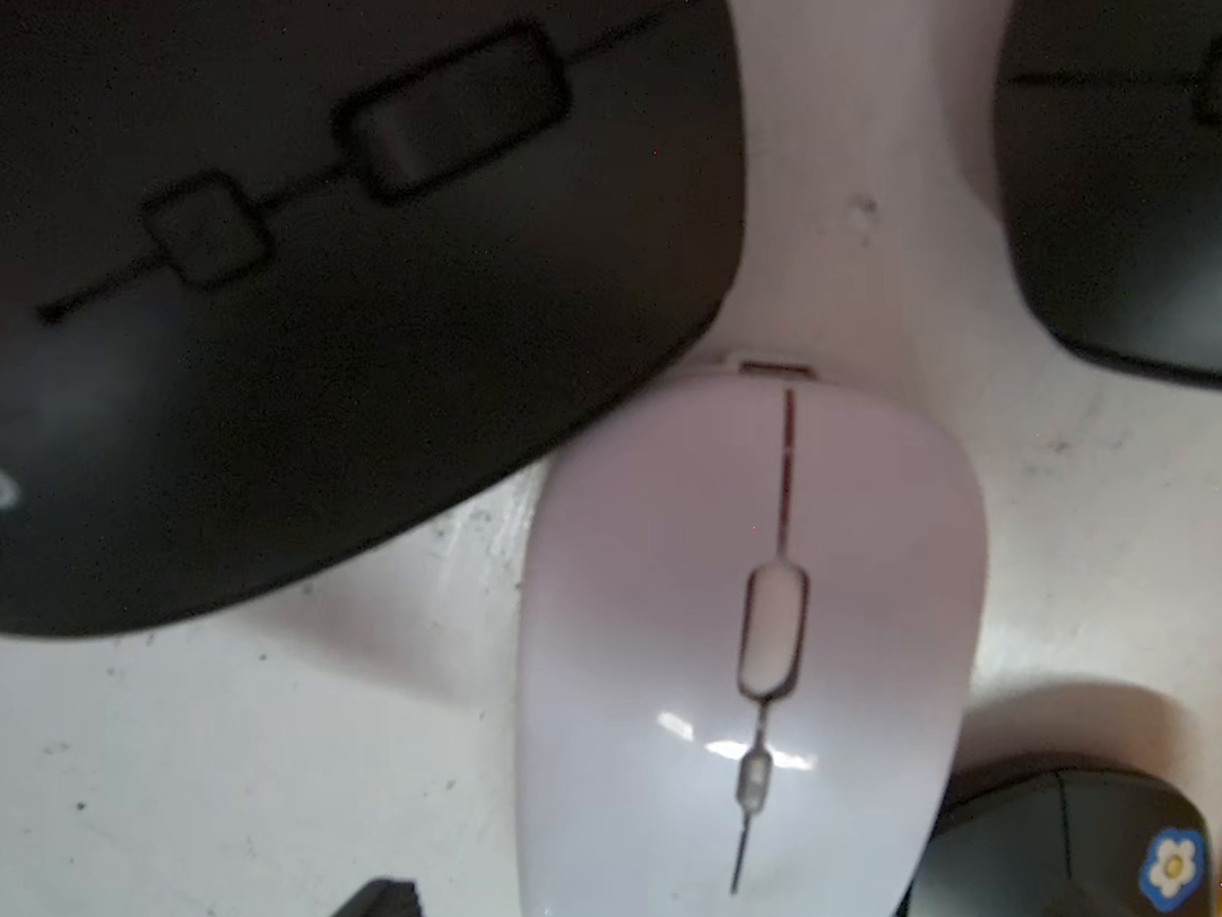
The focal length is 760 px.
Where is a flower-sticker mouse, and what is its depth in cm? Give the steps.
Pixel: (1176, 859)
Edges: (1161, 911), (1185, 830)
Span in the image = √((1185 - 1161)² + (911 - 830)²) = 84 px
Actual span ≈ 1.3 cm
Distance from the camera = focal length × actual span / span in the image = 760 × 1.3 / 84 = 11.8 cm
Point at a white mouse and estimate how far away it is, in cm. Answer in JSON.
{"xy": [754, 558], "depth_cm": 8.2}
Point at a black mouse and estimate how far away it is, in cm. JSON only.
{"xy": [188, 181], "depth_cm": 5.3}
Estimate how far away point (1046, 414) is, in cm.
10.1
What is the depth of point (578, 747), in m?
0.089
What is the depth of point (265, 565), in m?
0.069
